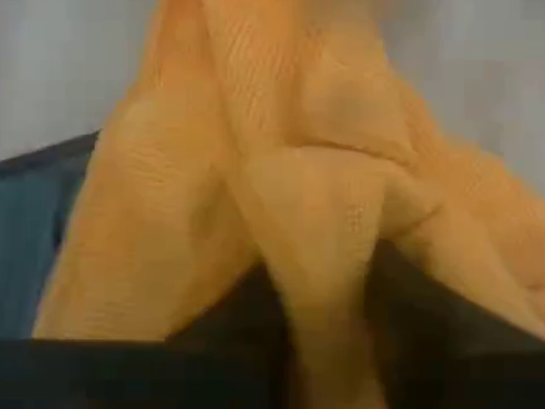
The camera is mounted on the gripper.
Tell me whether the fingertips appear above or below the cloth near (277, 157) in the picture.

Below

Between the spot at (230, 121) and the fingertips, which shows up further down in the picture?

The fingertips

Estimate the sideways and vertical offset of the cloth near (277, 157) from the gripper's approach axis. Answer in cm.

Left by 1.3 cm / up by 2.4 cm

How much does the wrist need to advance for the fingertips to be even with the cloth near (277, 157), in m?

Roughly 0.011 m

